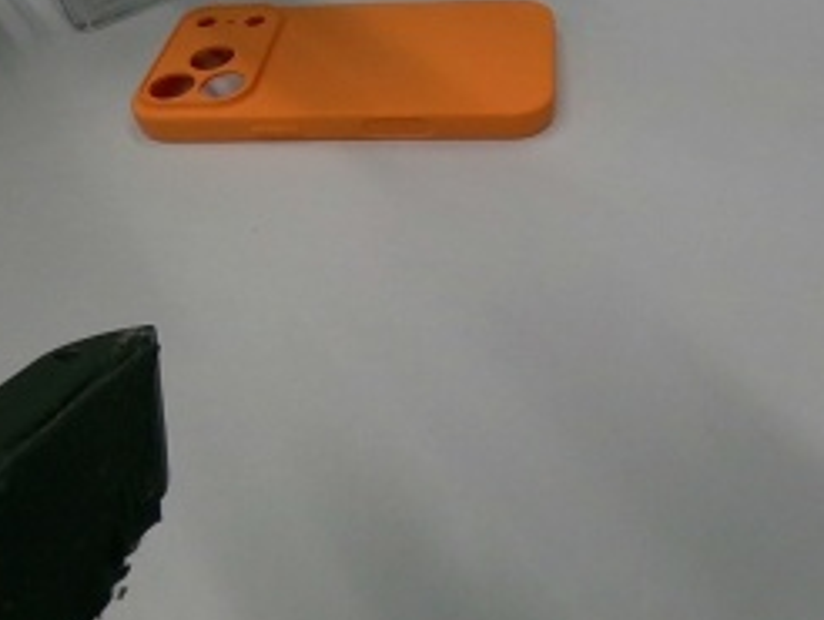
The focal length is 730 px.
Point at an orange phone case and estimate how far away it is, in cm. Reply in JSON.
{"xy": [403, 68], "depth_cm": 26.2}
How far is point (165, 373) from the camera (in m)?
0.200
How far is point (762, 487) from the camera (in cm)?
16.4
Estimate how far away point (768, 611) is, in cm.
14.7
